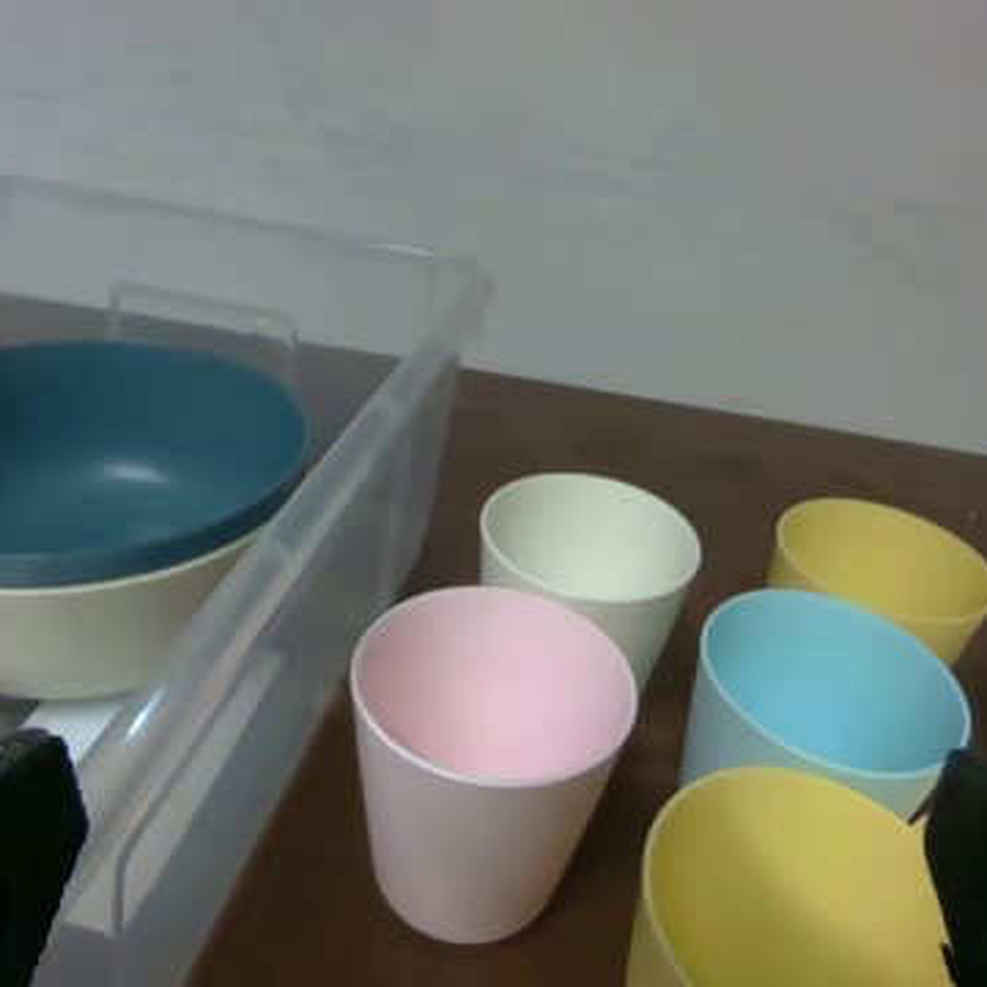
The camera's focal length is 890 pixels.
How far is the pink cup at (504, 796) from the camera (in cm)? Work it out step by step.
Physical size ≈ 10.0 cm
Endpoints: (482, 588), (519, 929)
Size in the image = √((519 - 482)² + (929 - 588)²) = 343 px
Depth = focal length · physical size / size in the image = 890 · 10.0 / 343 = 25.9 cm
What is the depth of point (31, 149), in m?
0.601
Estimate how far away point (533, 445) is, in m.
0.545
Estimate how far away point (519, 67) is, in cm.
53.2
